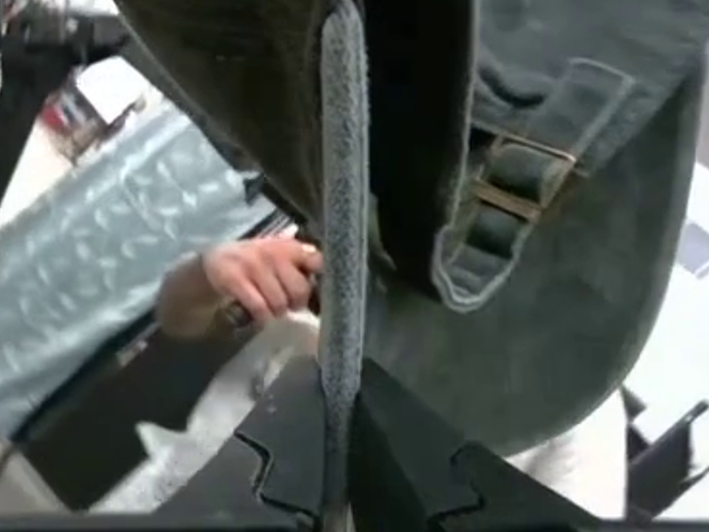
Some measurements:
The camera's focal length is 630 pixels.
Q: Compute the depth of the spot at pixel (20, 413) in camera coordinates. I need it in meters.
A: I'd estimate 2.259 m.
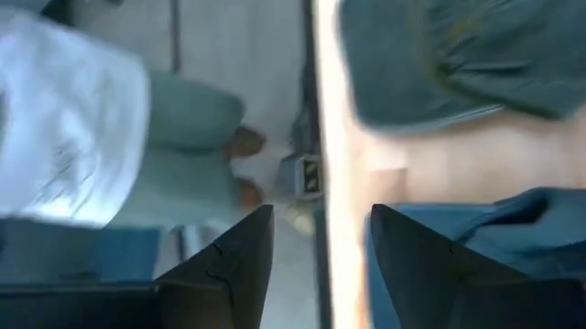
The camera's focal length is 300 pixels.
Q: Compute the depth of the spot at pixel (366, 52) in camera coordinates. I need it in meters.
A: I'd estimate 0.307 m.
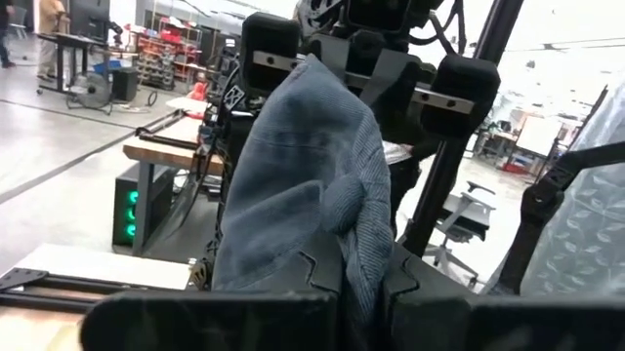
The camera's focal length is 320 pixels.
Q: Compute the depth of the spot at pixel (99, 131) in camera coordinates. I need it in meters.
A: I'd estimate 4.090 m.
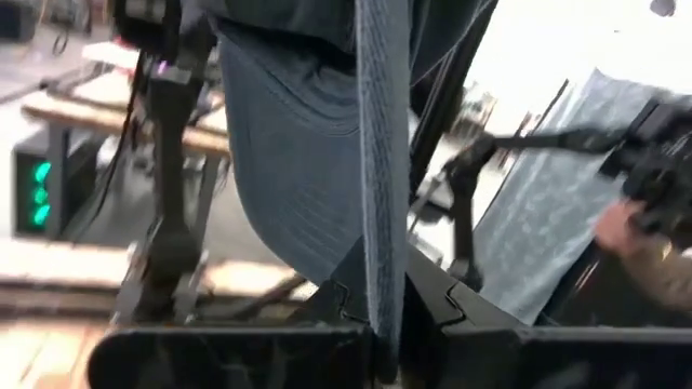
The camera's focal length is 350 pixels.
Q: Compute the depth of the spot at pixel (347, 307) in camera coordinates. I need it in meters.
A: I'd estimate 0.063 m.
